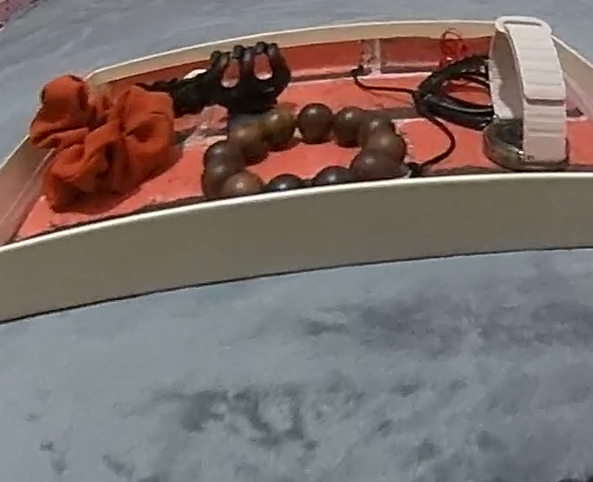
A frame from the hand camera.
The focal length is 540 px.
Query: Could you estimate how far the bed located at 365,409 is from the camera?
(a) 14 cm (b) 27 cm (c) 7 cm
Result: a
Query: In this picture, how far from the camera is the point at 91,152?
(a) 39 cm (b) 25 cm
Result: b
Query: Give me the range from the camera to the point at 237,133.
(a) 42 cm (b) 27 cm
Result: b
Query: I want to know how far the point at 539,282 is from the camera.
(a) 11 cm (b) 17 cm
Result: b
